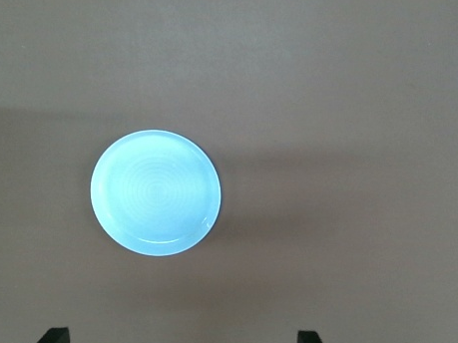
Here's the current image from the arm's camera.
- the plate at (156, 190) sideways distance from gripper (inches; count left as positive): 3
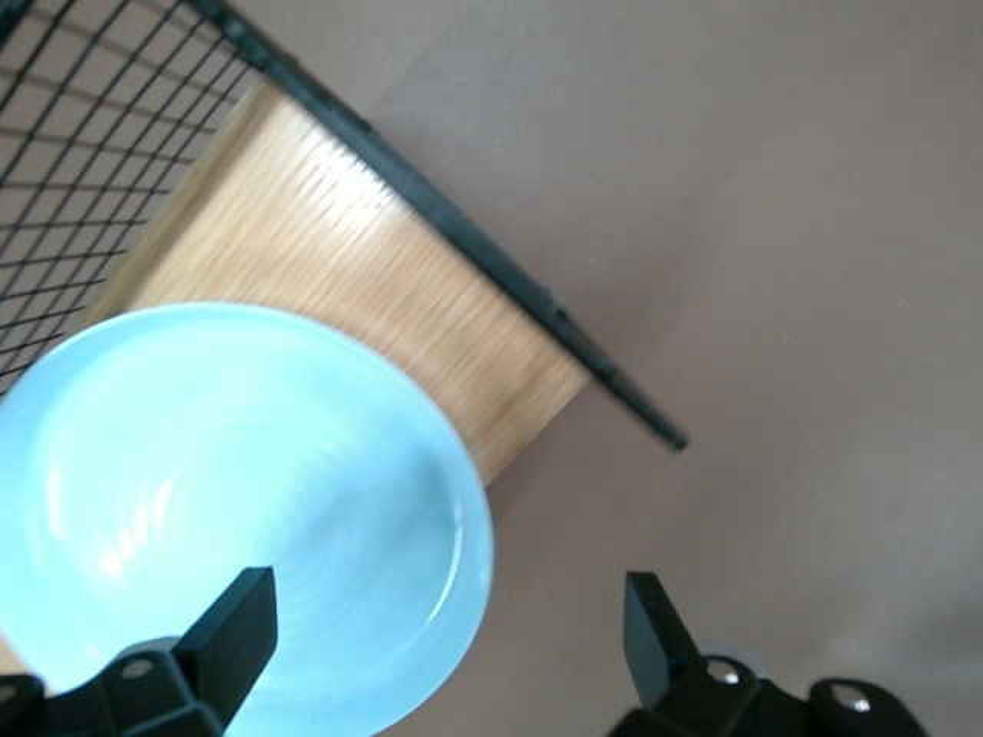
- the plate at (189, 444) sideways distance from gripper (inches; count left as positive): 4
